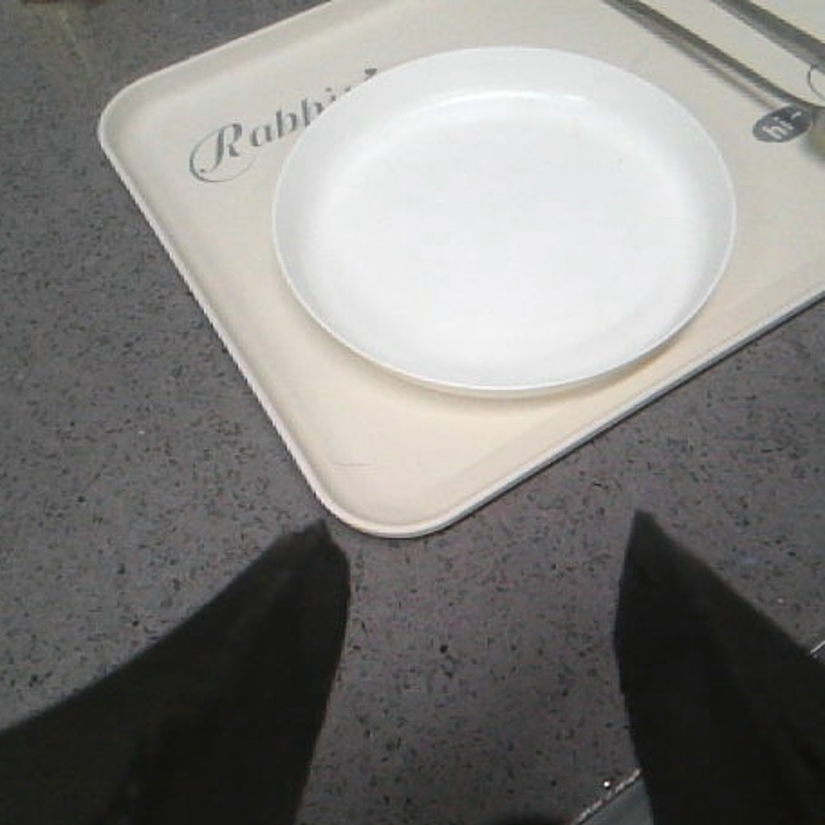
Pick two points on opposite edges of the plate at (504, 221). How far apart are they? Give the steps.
Real span ≈ 18.2 cm
Edges: (273, 221), (733, 221)
Span in the image = 733 - 273 = 460 px
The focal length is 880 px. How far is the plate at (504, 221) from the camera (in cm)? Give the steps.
Depth = focal length × real span / span in the image = 880 × 18.2 / 460 = 34.8 cm
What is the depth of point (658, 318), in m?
0.34
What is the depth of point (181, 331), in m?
0.35
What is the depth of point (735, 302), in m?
0.34
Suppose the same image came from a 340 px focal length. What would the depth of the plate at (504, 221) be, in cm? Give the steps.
Depth = focal length × real span / span in the image = 340 × 18.2 / 460 = 13.5 cm
